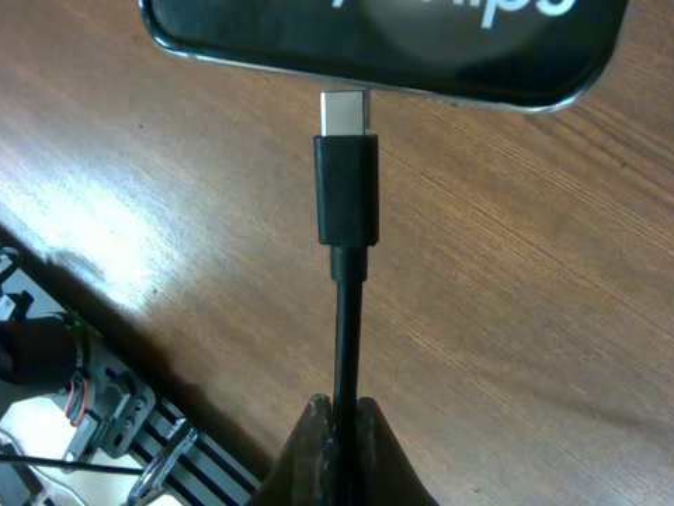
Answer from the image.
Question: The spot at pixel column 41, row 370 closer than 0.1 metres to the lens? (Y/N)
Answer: N

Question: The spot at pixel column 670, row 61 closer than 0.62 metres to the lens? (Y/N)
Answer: Y

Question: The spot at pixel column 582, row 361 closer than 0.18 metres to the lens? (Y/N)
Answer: N

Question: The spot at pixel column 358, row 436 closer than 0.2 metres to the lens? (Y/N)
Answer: Y

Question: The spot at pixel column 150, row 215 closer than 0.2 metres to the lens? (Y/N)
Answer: N

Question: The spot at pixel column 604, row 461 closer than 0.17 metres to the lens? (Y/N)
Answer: N

